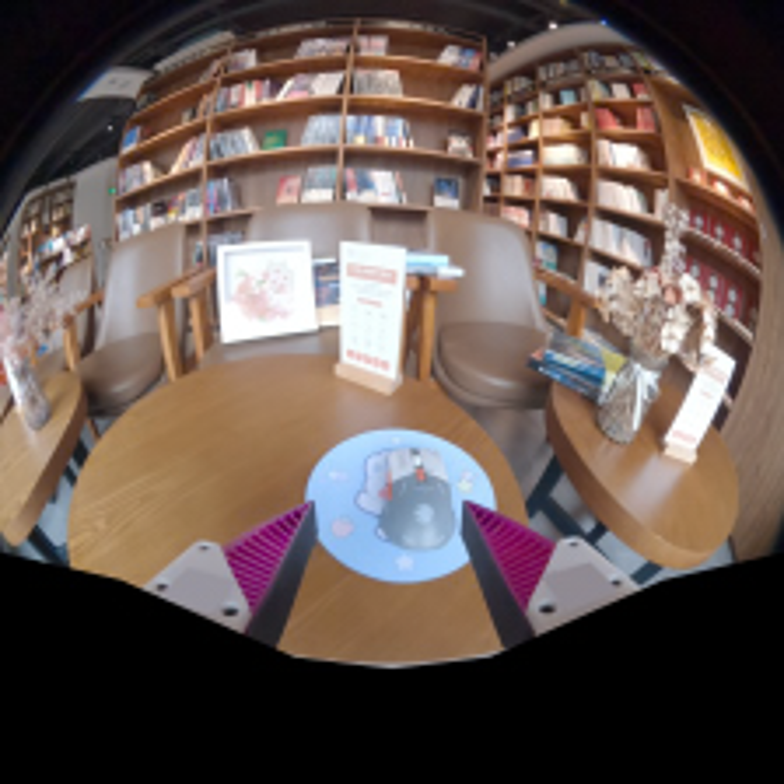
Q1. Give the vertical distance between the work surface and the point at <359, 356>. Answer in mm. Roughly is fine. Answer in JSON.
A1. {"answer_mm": 39}

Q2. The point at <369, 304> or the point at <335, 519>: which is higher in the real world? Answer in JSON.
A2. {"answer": "point at <369, 304>"}

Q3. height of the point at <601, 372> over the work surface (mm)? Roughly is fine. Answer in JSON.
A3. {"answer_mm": 43}

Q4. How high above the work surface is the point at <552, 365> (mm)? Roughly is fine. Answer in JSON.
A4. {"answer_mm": 24}

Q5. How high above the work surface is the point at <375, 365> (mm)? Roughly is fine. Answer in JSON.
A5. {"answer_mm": 31}

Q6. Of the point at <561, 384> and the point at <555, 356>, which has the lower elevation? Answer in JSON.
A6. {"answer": "point at <561, 384>"}

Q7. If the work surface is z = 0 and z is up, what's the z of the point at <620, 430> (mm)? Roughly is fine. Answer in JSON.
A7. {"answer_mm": 24}

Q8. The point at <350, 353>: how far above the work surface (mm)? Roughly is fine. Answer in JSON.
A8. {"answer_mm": 38}

